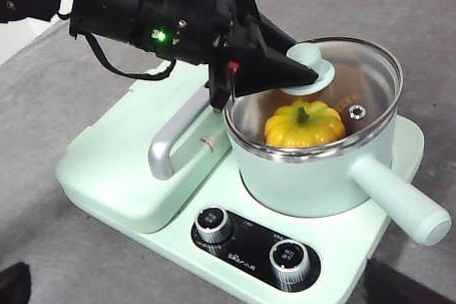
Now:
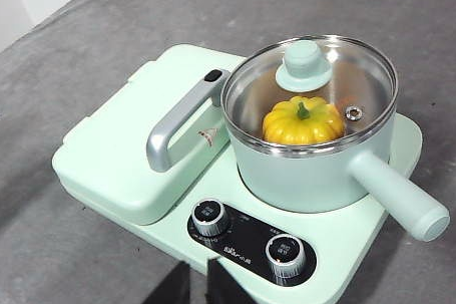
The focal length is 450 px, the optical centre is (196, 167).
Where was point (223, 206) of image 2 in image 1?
[227, 212]
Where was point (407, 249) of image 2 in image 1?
[412, 251]
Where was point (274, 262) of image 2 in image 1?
[278, 268]
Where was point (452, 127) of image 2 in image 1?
[454, 128]
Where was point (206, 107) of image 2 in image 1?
[207, 114]
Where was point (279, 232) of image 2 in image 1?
[282, 237]
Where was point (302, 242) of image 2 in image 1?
[306, 247]
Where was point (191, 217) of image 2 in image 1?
[195, 224]
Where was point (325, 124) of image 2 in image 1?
[326, 128]
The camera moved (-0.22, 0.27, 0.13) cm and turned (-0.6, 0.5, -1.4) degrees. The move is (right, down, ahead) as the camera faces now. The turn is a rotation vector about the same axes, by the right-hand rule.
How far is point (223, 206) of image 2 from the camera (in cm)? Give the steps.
Match in image 1: (227, 212)
Lens distortion: small
With the camera's turn undone = (227, 212) rotated by (0.6, -0.5, 1.4) degrees = (222, 208)
Parallax in y = 208 - 206 = 2 px, too small to triangulate
Depth ≈ 44.1 cm
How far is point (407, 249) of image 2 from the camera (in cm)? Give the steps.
Match in image 1: (412, 251)
Lens distortion: small
With the camera's turn undone = (412, 251) rotated by (0.6, -0.5, 1.4) degrees = (405, 251)
Parallax in x = 405 - 407 = -2 px, too small to triangulate
Depth ≈ 44.3 cm
